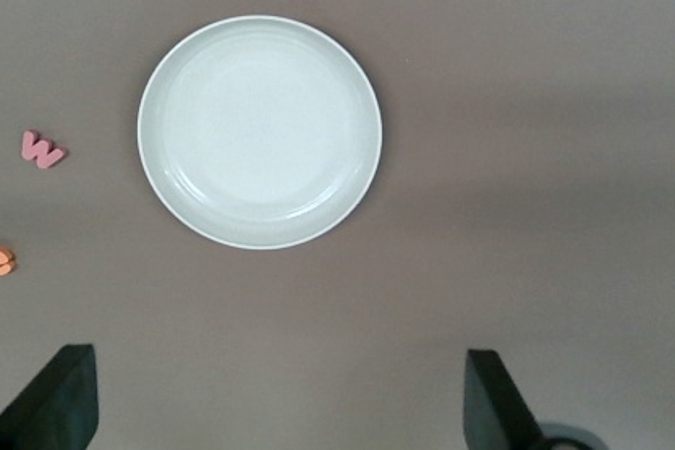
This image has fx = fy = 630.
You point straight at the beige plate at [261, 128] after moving 4 centimetres to the left and 2 centimetres up.
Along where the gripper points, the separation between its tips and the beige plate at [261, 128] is 37 centimetres.
